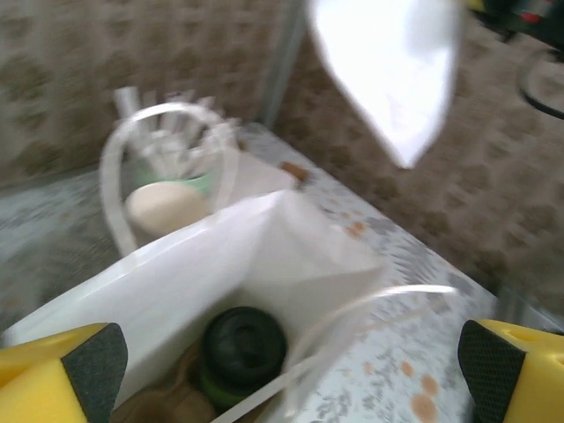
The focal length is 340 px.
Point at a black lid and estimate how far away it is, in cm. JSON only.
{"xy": [242, 348], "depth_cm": 33.2}
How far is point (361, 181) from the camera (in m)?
0.881
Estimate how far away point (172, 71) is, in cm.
66.0
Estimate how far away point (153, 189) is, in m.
0.405
